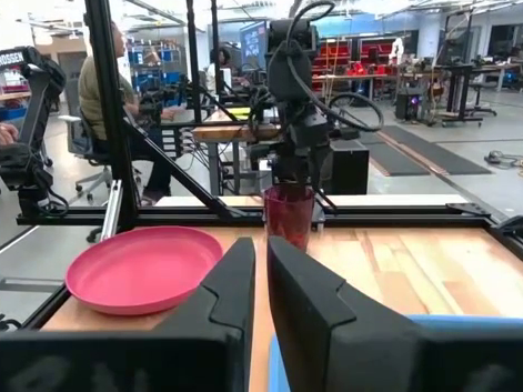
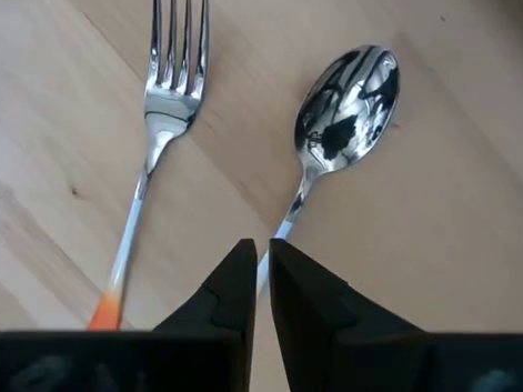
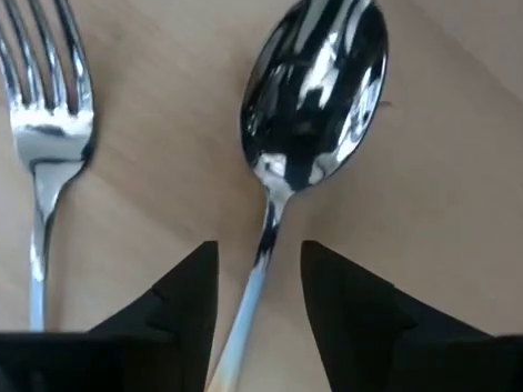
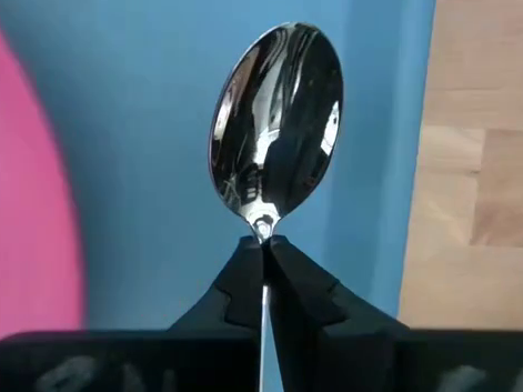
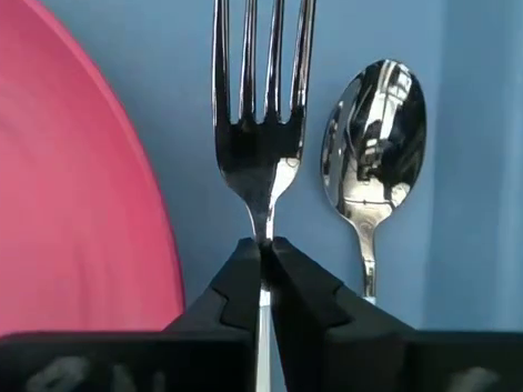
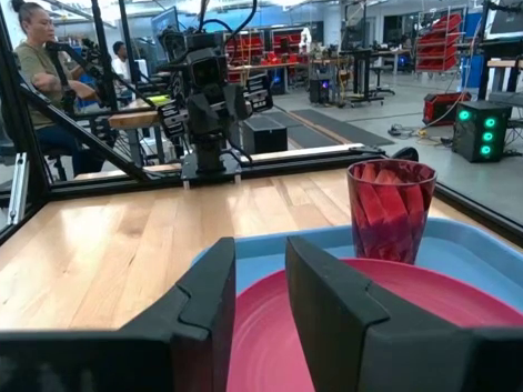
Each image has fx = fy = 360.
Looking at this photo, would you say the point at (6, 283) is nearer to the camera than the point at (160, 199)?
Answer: Yep.
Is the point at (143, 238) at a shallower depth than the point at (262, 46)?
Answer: Yep.
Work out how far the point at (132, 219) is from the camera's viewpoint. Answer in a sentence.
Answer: Its depth is about 23.3 inches.
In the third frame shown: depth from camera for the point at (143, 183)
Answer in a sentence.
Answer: It's 4.2 inches away.
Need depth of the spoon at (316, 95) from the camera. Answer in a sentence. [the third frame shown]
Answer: I'd say 3.5 inches.
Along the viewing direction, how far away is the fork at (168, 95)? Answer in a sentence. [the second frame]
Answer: The camera is 6.1 inches from the fork at (168, 95).
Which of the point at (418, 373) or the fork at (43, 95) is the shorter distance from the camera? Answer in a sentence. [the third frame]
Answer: The closer one is the point at (418, 373).
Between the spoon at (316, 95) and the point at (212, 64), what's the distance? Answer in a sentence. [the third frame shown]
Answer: The distance is about 1.2 inches.
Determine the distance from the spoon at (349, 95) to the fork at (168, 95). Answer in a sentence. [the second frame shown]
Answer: It comes to 3.0 inches.
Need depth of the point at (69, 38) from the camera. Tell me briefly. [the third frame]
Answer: 3.7 inches.
